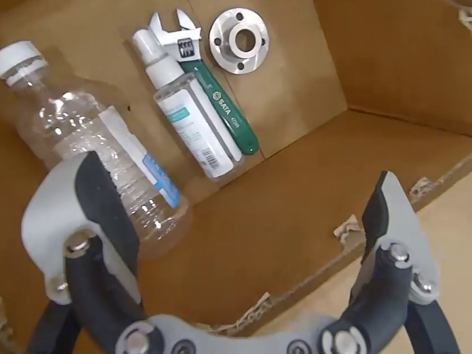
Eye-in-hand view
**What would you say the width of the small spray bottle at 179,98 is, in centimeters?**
roughly 3.7 centimeters

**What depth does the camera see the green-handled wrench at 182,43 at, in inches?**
roughly 9.1 inches

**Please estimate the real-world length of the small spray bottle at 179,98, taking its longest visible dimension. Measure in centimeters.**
roughly 13.9 centimeters

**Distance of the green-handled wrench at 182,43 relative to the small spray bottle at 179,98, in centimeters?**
roughly 5.2 centimeters

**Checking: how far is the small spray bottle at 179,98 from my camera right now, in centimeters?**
roughly 21.8 centimeters

